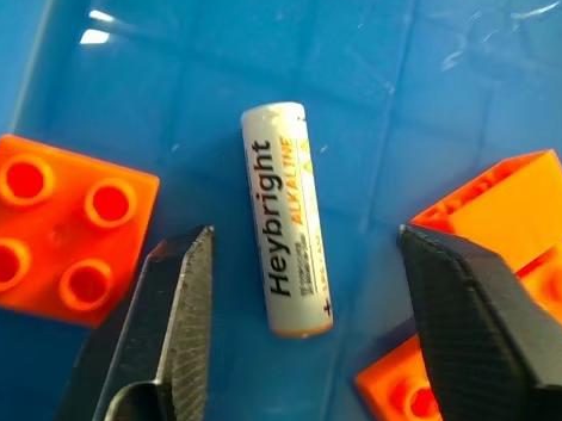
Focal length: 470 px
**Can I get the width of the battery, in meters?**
0.014 m.

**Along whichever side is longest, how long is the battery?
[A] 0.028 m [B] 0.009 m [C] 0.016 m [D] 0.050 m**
D

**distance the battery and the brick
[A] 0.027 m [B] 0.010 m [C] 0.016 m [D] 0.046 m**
D

